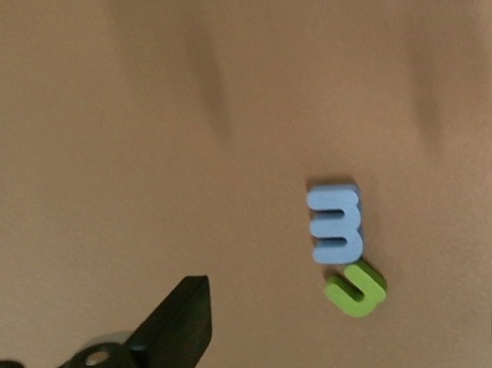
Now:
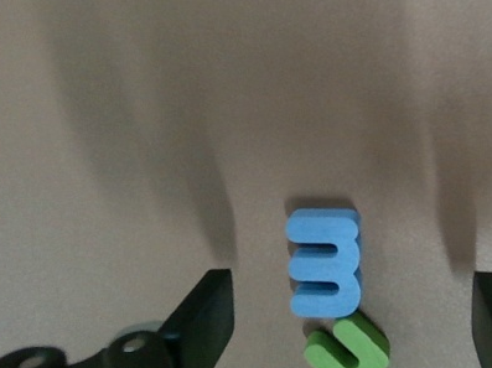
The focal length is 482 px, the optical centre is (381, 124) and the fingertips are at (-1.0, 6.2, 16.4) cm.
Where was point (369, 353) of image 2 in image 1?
[372, 289]
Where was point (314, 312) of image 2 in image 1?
[330, 260]
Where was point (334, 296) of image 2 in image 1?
[344, 247]
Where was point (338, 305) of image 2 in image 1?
[347, 254]
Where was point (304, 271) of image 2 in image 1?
[322, 231]
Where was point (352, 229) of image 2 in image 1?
[354, 199]
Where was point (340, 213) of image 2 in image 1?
[345, 188]
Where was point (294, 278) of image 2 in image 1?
[315, 235]
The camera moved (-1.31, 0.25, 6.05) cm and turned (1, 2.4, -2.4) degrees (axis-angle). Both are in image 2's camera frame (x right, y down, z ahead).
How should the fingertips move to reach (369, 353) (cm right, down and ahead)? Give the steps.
In image 1: (372, 289)
Lens distortion: small
Corrected for the turn = (372, 289) rotated by (-1, -2.4, 2.4) degrees = (345, 298)
Parallax in y = 298 - 353 = -55 px
Pixels from centre = 298 - 124 = 174 px
Depth = (focal length * move down - pixels from centre * move ahead) / parallax = (482 * 0.25 - 174 * 6.05) / (-55) = (120.5 - 1052.7) / (-55) = -932.2 / (-55) = 16.9 cm
Right of the camera = (x - centre x) * depth / focal length = (369 - 381) * 16.9 / 482 = -0.4 cm
Down from the camera = (y - centre y) * depth / focal length = (353 - 124) * 16.9 / 482 = 8.0 cm
Offset = (right, down, depth) - fingertips = (-0.4, 8.0, 16.9) - (-1.0, 6.2, 16.4) = (0.6, 1.8, 0.5) cm
Between the fingers? no
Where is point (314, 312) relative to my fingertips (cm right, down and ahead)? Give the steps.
In image 1: (330, 260)
Lens distortion: small
Corrected for the turn = (330, 260) rotated by (-1, -2.4, 2.4) degrees = (303, 267)
Parallax in y = 267 - 312 = -45 px
Pixels from centre = 267 - 124 = 143 px
Depth = (focal length * move down - pixels from centre * move ahead) / parallax = (482 * 0.25 - 143 * 6.05) / (-45) = (120.5 - 865.15) / (-45) = -744.65 / (-45) = 16.5 cm
Right of the camera = (x - centre x) * depth / focal length = (314 - 381) * 16.5 / 482 = -2.3 cm
Down from the camera = (y - centre y) * depth / focal length = (312 - 124) * 16.5 / 482 = 6.4 cm
Offset = (right, down, depth) - fingertips = (-2.3, 6.4, 16.5) - (-1.0, 6.2, 16.4) = (-1.3, 0.2, 0.1) cm
Between the fingers? yes
